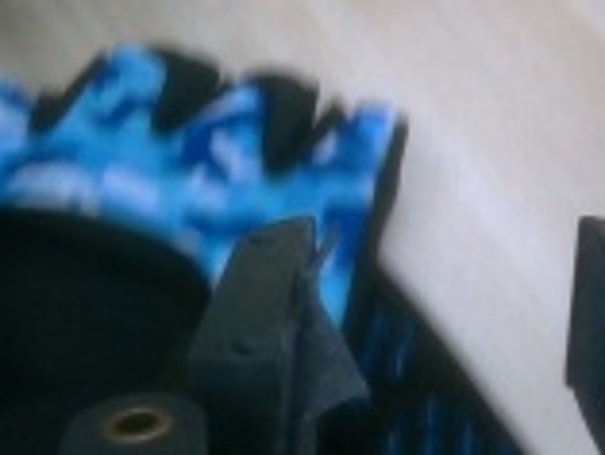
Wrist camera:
(1) If I'm looking through this camera, how far away is pixel (x=348, y=71)?
(A) 39 cm
(B) 5 cm
(C) 19 cm
(D) 9 cm
Solution: C
(2) I need to know if pixel (x=499, y=414) is closer than 20 cm to the camera.
(A) No
(B) Yes
Solution: B
(3) What's nearer the camera in this picture, pixel (x=537, y=40) or pixel (x=152, y=345)?
(A) pixel (x=537, y=40)
(B) pixel (x=152, y=345)
Solution: B
(4) How far does pixel (x=344, y=75) lie from the point of view of this shot?
(A) 79 cm
(B) 19 cm
(C) 39 cm
Solution: B
(5) Length of the straight line joining pixel (x=183, y=98) and pixel (x=537, y=40)?
(A) 5 cm
(B) 3 cm
(C) 8 cm
Solution: C
(6) How far apart are pixel (x=152, y=345) and pixel (x=348, y=71) in real space, point to point?
(A) 4 cm
(B) 8 cm
Solution: B
(7) Camera distance of pixel (x=499, y=298)?
(A) 10 cm
(B) 6 cm
(C) 17 cm
(D) 30 cm
Solution: C
